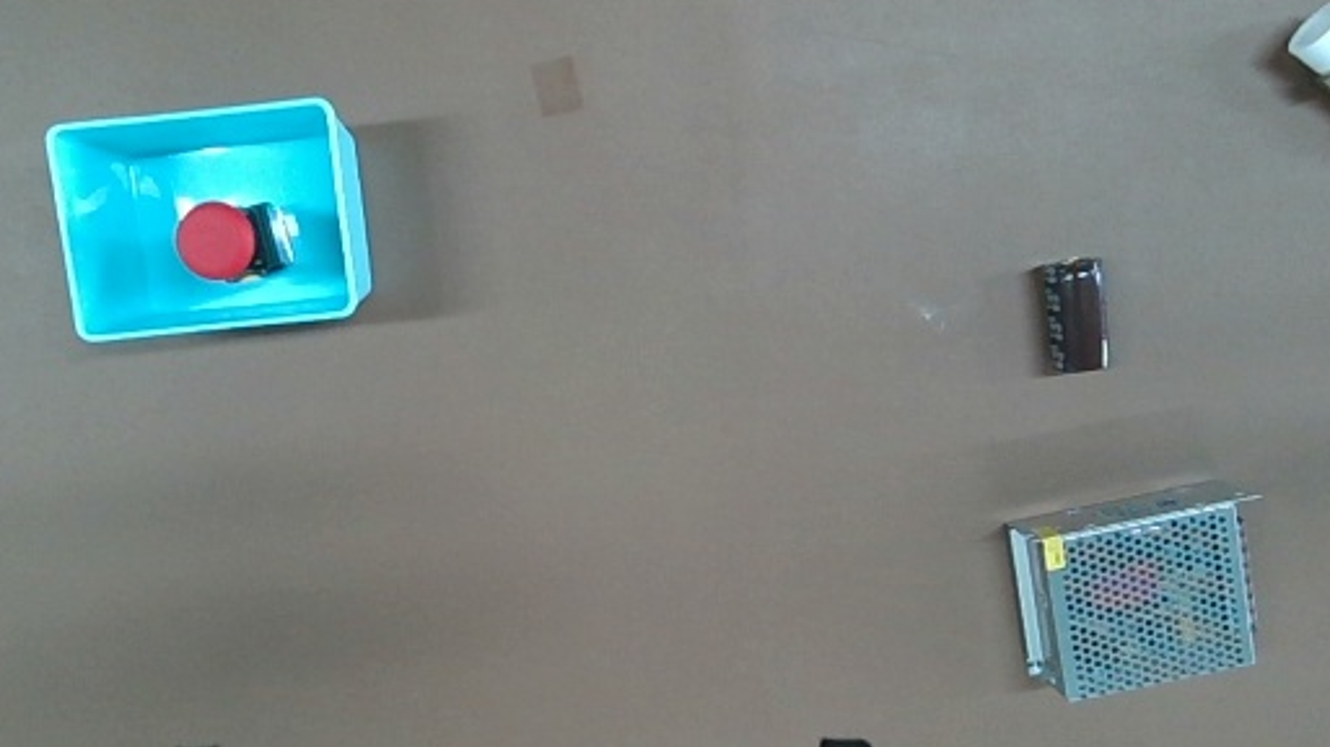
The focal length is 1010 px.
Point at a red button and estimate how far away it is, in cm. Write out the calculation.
Pixel: (216, 245)
Endpoints: (177, 242), (257, 242)
Apparent size = 257 - 177 = 80 px
Real size ≈ 4.0 cm
Depth = focal length × real size / apparent size = 1010 × 4.0 / 80 = 50.5 cm
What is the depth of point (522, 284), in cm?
57.3
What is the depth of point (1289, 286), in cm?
57.3
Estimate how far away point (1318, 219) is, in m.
0.567
